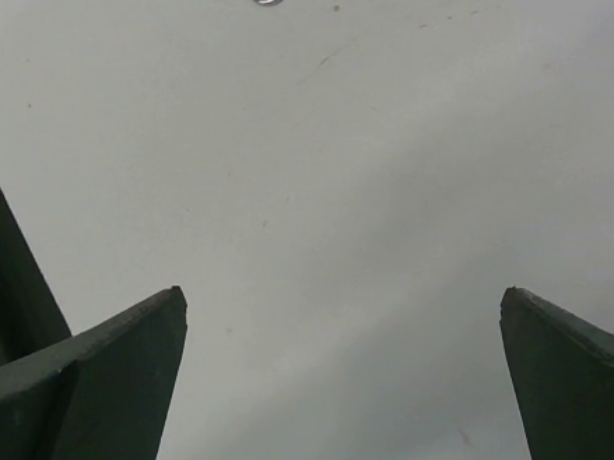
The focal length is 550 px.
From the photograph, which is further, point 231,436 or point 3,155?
point 3,155

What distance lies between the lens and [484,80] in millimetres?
317

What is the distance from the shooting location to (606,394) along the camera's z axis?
86 mm

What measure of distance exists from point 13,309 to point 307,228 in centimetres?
19.8

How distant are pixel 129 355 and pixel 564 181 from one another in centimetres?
25.9

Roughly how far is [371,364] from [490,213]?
0.11 meters

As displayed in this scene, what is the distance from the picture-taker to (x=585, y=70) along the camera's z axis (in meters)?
0.30

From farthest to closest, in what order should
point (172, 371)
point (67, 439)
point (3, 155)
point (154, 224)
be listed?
point (3, 155)
point (154, 224)
point (172, 371)
point (67, 439)

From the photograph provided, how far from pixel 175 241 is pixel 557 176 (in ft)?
0.74

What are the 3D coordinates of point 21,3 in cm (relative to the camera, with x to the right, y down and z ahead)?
(-20.3, -16.2, 40.5)

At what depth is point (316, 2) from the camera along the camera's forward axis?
1.158 feet

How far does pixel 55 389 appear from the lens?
0.09m

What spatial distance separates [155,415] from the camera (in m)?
0.13

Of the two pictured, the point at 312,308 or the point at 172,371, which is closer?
the point at 172,371

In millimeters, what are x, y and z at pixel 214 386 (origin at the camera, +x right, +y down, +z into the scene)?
(-52, 89, 314)

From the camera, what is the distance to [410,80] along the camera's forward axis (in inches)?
12.87

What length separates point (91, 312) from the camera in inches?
13.43

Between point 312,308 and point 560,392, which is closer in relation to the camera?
point 560,392

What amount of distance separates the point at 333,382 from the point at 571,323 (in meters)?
0.20

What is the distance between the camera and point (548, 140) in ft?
0.99

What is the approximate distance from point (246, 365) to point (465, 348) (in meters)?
0.12

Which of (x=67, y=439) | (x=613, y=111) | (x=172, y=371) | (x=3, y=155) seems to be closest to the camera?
(x=67, y=439)

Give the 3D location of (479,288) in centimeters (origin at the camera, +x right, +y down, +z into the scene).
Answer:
(9.4, 3.2, 29.2)
